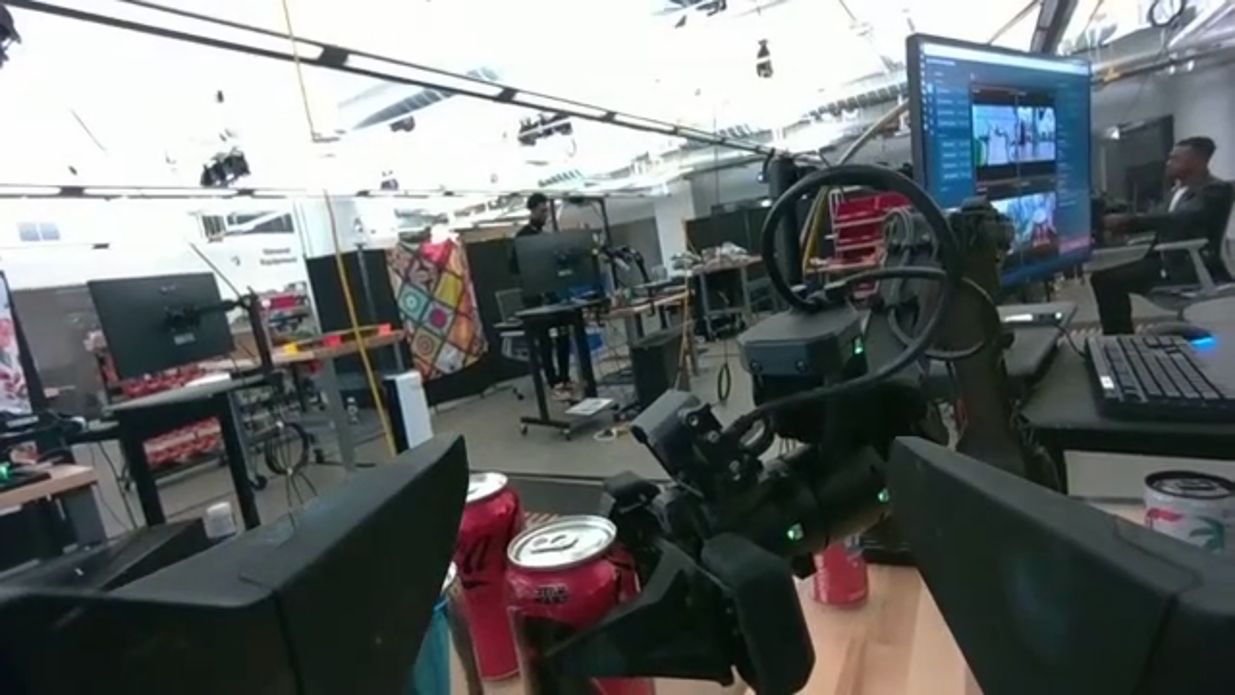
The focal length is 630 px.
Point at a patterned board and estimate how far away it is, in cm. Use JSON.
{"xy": [435, 305], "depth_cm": 592.8}
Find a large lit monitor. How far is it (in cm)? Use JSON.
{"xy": [996, 132], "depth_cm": 105.6}
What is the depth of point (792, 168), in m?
1.194
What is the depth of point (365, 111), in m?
5.123
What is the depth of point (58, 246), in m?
4.467
